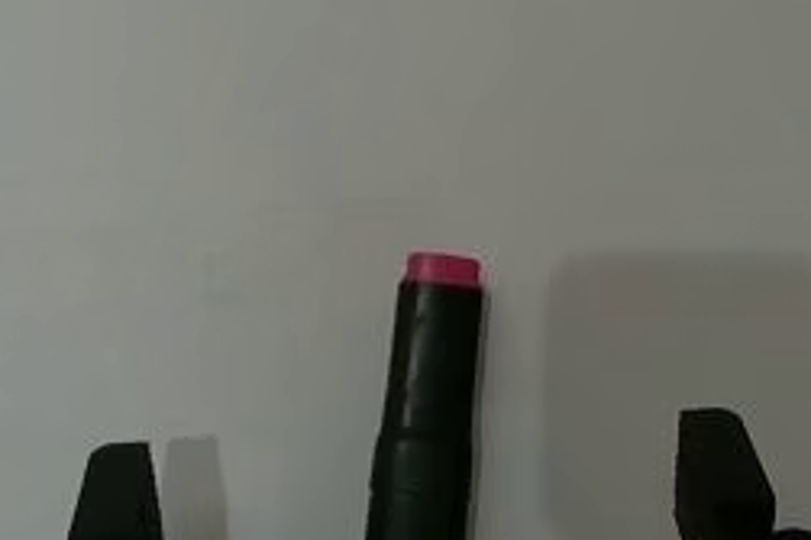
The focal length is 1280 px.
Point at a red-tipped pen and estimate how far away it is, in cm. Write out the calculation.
Position in the image: (428, 431)
Endpoints: (368, 493), (474, 505)
Apparent size = √((474 − 368)² + (505 − 493)²) = 107 px
Actual size ≈ 1.7 cm
Distance = focal length × actual size ÷ apparent size = 1280 × 1.7 ÷ 107 = 20.3 cm
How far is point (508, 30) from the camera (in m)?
0.236
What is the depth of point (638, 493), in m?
0.217
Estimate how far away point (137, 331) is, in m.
0.218
